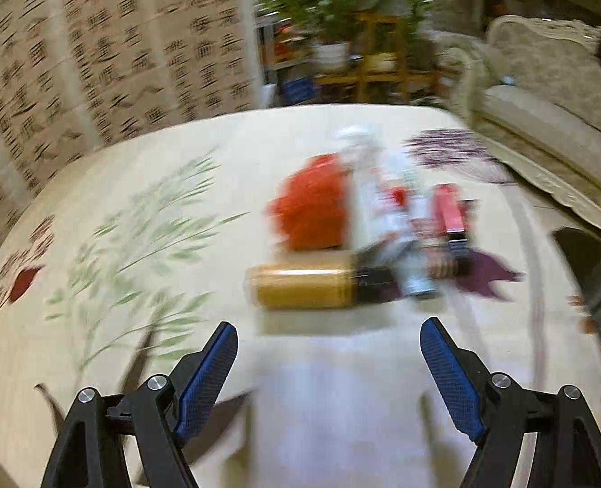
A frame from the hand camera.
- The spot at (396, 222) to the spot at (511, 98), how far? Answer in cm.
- Approximately 149.2 cm.
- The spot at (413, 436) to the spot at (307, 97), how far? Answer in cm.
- Approximately 151.0 cm.
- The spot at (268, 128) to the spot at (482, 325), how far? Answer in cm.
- Approximately 32.2 cm.
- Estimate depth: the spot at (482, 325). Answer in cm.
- It's about 13.0 cm away.
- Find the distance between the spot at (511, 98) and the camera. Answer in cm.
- 96.5 cm, roughly.
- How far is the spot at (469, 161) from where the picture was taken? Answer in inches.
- Its depth is about 9.6 in.
